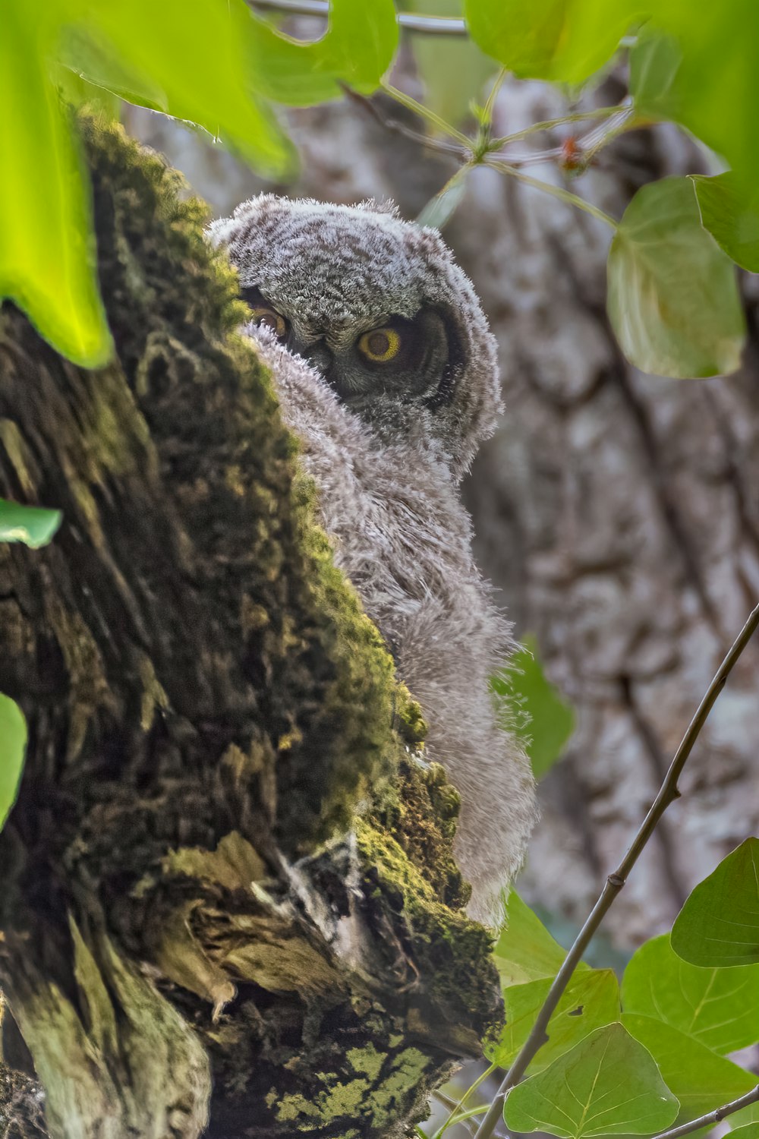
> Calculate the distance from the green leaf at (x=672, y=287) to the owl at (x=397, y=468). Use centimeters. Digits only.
14.9
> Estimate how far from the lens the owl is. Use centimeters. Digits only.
45.4
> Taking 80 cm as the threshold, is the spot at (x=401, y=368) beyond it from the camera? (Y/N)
N.
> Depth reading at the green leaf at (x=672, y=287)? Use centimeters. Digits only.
46.6
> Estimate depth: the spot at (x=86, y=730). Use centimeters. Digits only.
35.8
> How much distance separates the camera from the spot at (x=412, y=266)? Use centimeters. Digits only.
45.7
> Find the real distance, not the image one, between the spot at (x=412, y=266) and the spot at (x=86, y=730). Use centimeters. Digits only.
24.1
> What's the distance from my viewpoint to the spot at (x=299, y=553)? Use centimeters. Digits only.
37.1
